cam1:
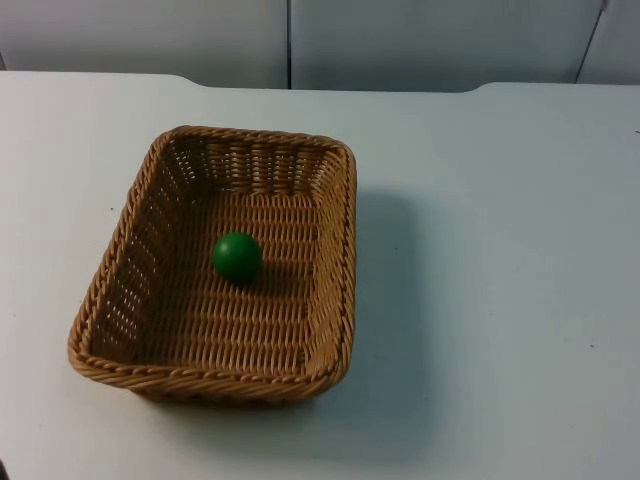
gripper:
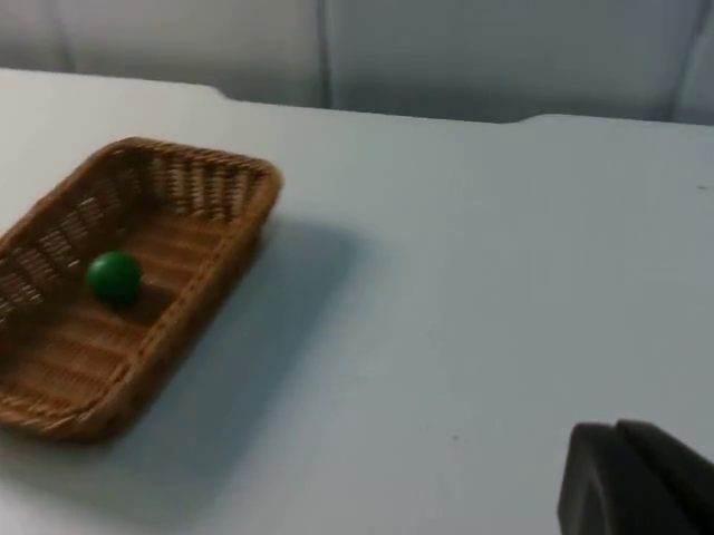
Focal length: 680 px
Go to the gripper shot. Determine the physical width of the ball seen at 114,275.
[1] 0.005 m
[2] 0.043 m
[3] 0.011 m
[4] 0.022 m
[2]
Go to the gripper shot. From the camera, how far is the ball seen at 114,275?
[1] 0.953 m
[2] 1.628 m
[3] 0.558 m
[3]
